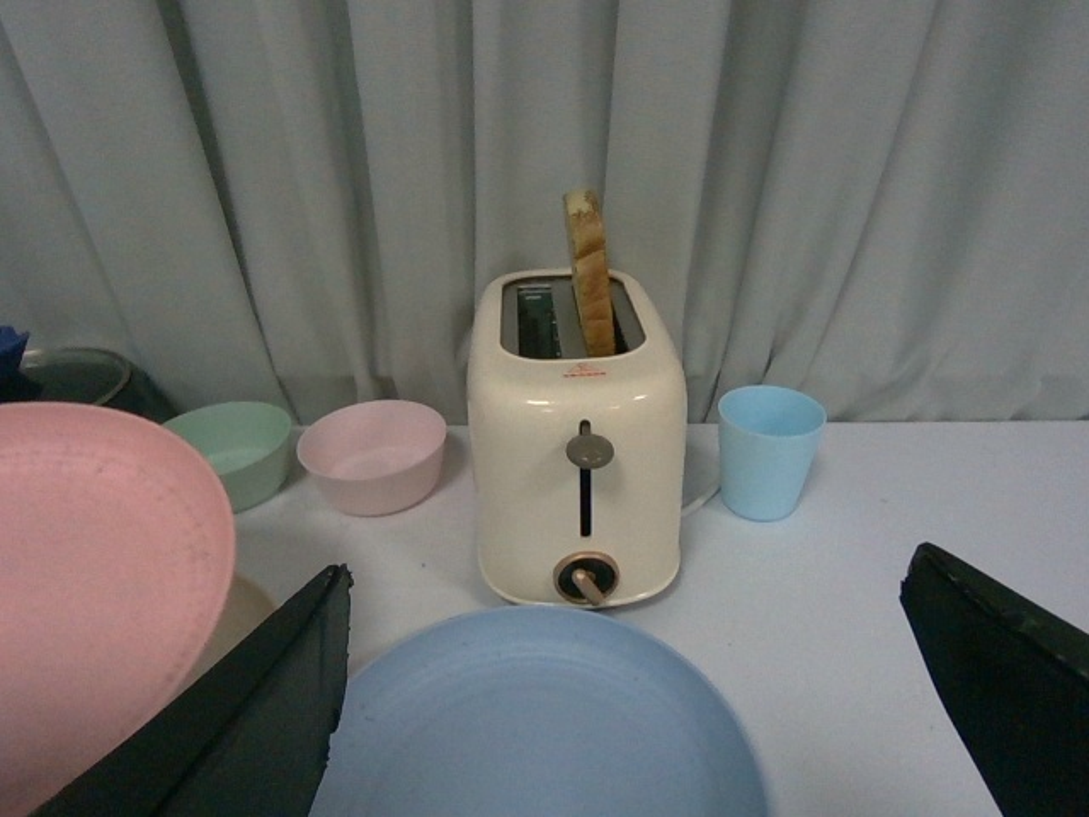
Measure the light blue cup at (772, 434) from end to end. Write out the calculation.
Actual size ≈ 10.0 cm
Edge pixels: (772, 387), (772, 519)
Size in the image = 519 - 387 = 132 px
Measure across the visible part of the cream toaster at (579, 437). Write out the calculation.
Actual size ≈ 12.1 cm
Edge pixels: (470, 437), (684, 437)
Size in the image = 684 - 470 = 214 px
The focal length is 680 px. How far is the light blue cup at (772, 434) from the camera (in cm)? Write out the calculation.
Distance = focal length × actual size / size in the image = 680 × 10.0 / 132 = 51.5 cm
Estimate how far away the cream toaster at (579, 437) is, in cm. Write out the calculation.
Distance = focal length × actual size / size in the image = 680 × 12.1 / 214 = 38.4 cm
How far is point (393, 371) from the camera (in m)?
0.59
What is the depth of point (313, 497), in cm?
54.7
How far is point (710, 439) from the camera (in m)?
0.61
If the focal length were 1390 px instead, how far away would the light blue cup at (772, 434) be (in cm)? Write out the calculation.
Distance = focal length × actual size / size in the image = 1390 × 10.0 / 132 = 105.3 cm
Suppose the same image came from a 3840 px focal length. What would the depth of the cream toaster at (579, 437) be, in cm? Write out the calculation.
Distance = focal length × actual size / size in the image = 3840 × 12.1 / 214 = 217.1 cm
